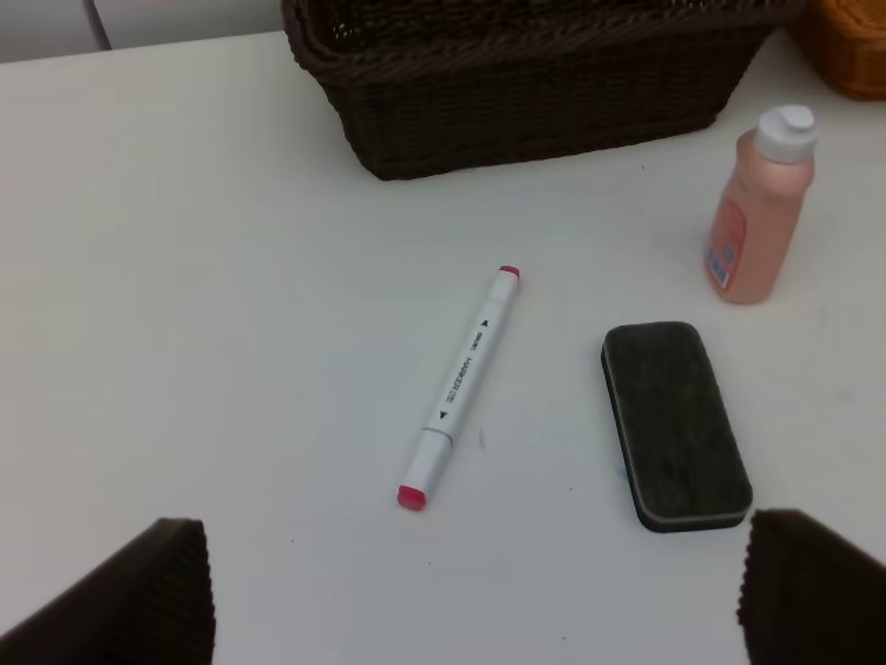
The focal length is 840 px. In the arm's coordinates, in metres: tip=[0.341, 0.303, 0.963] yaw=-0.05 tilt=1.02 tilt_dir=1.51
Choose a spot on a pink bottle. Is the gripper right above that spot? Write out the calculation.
Pink bottle: pixel (755, 222)
Spot straight below the gripper: below the image
Gap right in the image ≈ 0.159 m
Gap up in the image ≈ 0.251 m
Image right, in the arm's axes = (cos(yaw), sin(yaw)) = (cos(-0.05), sin(-0.05)) = (0.999, -0.050)
Image up, in the arm's axes = (-sin(yaw), cos(yaw)) = (0.050, 0.999)
Move = gap right · image right + gap up · image up = 0.159 · (0.999, -0.050) + 0.251 · (0.050, 0.999) = (0.171, 0.243) m
Target = tip + move = (0.341, 0.303) + (0.171, 0.243) = (0.512, 0.546) m
Length of the move = √(0.171² + 0.243²) = 0.297 m
Lined up (within 0.02 m)? 0.297 ≥ 0.02, so no
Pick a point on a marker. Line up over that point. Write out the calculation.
Marker: pixel (438, 437)
Spot straight below the gripper: below the image
Gap right in the image ≈ -0.005 m
Gap up in the image ≈ 0.159 m
Image right, in the arm's axes = (cos(yaw), sin(yaw)) = (cos(-0.05), sin(-0.05)) = (0.999, -0.050)
Image up, in the arm's axes = (-sin(yaw), cos(yaw)) = (0.050, 0.999)
Move = gap right · image right + gap up · image up = -0.005 · (0.999, -0.050) + 0.159 · (0.050, 0.999) = (0.003, 0.159) m
Target = tip + move = (0.341, 0.303) + (0.003, 0.159) = (0.344, 0.462) m
Length of the move = √(0.003² + 0.159²) = 0.159 m
Already lined up (within 0.02 m)? 0.159 ≥ 0.02, so no
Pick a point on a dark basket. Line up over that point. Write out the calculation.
Dark basket: pixel (438, 86)
Spot straight below the gripper: below the image
Gap right in the image ≈ -0.005 m
Gap up in the image ≈ 0.350 m
Image right, in the arm's axes = (cos(yaw), sin(yaw)) = (cos(-0.05), sin(-0.05)) = (0.999, -0.050)
Image up, in the arm's axes = (-sin(yaw), cos(yaw)) = (0.050, 0.999)
Move = gap right · image right + gap up · image up = -0.005 · (0.999, -0.050) + 0.350 · (0.050, 0.999) = (0.013, 0.350) m
Target = tip + move = (0.341, 0.303) + (0.013, 0.350) = (0.354, 0.653) m
Length of the move = √(0.013² + 0.350²) = 0.350 m
Already lined up (within 0.02 m)? 0.350 ≥ 0.02, so no
